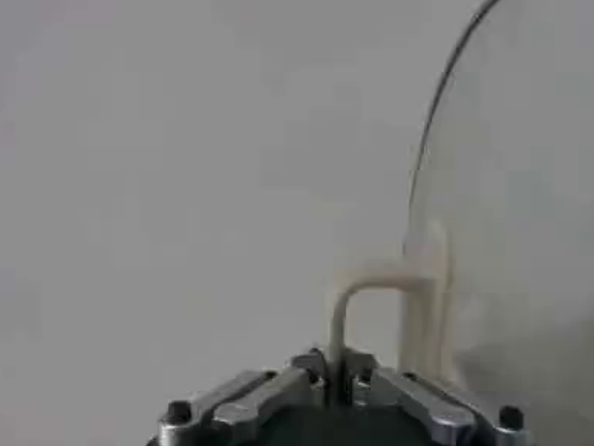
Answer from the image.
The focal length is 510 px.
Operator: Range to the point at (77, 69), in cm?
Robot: Somewhere near 56.4 cm.
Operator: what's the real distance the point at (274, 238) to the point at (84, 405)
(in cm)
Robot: That's roughly 40.8 cm.
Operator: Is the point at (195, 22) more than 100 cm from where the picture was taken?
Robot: no
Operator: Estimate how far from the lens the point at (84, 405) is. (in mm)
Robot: That's 756 mm.
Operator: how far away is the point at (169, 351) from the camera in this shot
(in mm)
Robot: Around 706 mm.
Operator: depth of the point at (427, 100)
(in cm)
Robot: Maybe 54.8 cm.
